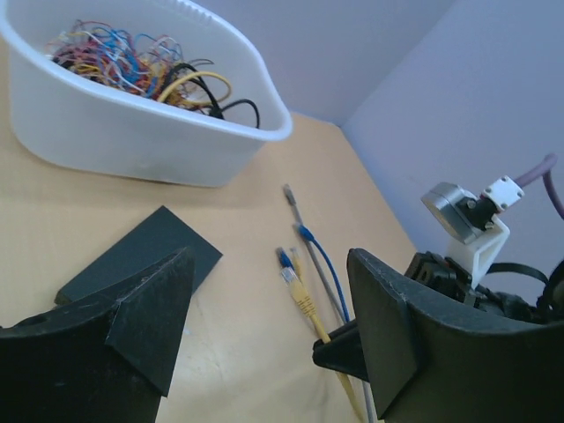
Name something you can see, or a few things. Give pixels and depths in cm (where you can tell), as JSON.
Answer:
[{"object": "blue cable", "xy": [309, 240]}, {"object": "bin", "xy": [132, 132], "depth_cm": 37.1}, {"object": "grey cable", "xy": [292, 196]}, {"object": "plug", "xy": [302, 297]}]

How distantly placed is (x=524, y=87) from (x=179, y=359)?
79.0 cm

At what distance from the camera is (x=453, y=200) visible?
243 mm

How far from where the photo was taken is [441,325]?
0.065 m

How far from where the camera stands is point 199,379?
35.5cm

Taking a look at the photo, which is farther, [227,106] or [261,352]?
[227,106]

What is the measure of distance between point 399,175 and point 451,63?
0.917 feet

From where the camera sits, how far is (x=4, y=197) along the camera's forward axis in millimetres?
346

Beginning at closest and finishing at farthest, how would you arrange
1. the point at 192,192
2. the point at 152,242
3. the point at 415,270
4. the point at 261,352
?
the point at 415,270 < the point at 152,242 < the point at 261,352 < the point at 192,192

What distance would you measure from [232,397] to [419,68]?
2.711 ft

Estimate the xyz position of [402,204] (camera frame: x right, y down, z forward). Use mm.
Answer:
(301, -30, 879)

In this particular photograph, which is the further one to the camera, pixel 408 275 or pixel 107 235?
pixel 107 235

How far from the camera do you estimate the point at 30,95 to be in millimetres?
321

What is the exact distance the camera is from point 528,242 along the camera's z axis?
68.5cm

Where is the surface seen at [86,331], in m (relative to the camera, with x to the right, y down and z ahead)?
(-0.041, 0.024, 0.071)

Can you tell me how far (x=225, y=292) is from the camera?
0.436 m

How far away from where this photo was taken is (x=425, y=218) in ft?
2.748

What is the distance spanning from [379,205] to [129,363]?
2.636ft
